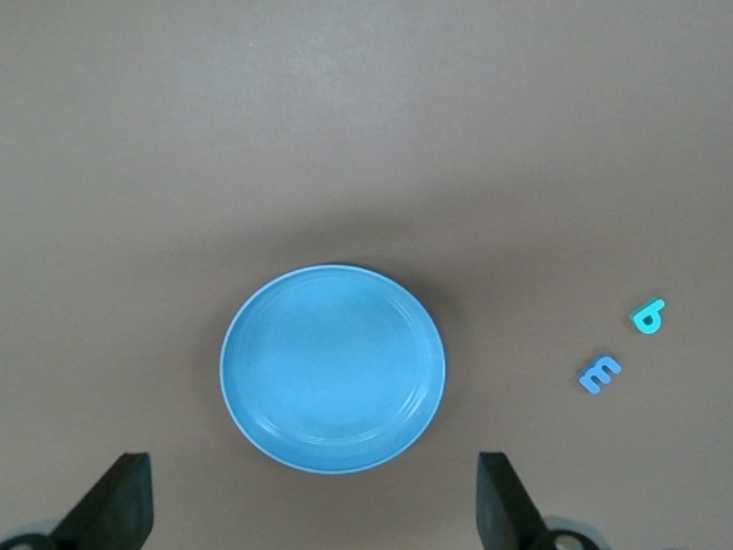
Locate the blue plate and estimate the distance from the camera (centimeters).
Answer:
(334, 368), 50.9 centimeters

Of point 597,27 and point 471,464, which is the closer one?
point 597,27

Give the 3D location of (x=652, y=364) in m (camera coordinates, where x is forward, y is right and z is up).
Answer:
(0.530, 0.268, -0.084)

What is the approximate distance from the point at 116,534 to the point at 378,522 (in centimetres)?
47.2

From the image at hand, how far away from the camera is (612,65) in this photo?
1.507ft

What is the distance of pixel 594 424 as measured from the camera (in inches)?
21.36

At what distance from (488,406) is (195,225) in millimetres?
317

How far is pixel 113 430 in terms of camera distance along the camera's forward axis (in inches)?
20.45

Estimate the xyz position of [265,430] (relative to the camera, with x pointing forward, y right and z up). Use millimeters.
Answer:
(512, -93, -142)

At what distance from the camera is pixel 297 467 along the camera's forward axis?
50.9 centimetres

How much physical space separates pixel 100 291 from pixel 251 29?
26.1 cm

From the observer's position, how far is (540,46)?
1.485 feet

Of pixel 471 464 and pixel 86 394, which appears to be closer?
pixel 86 394

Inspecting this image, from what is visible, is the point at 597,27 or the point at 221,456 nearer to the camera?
the point at 597,27

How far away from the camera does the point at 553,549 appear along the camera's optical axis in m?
0.106

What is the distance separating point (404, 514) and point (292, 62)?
1.435 ft

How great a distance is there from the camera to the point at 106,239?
1.556 feet

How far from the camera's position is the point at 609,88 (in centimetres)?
46.4
